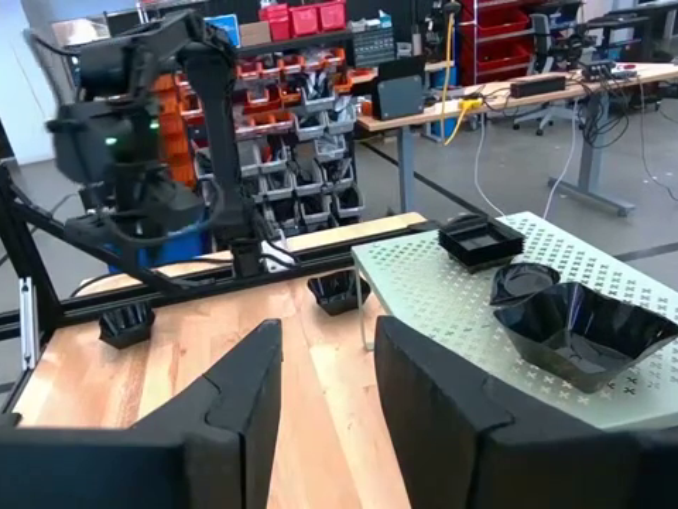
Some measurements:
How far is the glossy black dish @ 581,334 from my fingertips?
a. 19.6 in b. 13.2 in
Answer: b.
